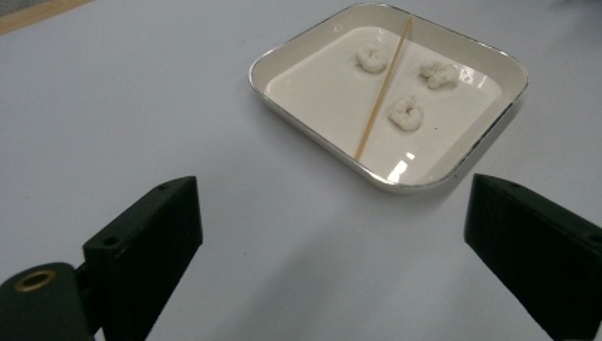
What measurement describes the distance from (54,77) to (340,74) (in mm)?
229

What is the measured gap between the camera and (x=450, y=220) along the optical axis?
16.5cm

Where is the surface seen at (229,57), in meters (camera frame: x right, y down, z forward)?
(-0.060, -0.094, 0.256)

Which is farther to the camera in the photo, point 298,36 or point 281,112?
point 298,36

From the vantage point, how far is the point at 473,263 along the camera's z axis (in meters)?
0.15

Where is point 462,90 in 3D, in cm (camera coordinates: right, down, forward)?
(11.6, -5.8, 22.1)

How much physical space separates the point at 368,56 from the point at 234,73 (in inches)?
4.11

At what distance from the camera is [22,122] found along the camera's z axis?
217 mm

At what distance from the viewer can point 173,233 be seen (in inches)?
3.07

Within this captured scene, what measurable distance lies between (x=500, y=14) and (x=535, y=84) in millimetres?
100

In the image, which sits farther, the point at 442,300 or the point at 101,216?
the point at 101,216

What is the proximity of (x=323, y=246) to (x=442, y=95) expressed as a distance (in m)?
0.14

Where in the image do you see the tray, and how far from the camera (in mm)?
(456,166), 162 mm

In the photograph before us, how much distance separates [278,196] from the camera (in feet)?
0.58

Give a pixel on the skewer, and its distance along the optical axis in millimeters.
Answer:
(384, 88), 222 millimeters

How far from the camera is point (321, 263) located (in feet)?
0.50

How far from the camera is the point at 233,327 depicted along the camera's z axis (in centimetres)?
13.8

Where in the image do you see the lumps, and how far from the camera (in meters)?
[408,112], 0.200 meters

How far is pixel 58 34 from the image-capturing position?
0.28 m

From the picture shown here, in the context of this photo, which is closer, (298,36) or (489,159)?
(489,159)
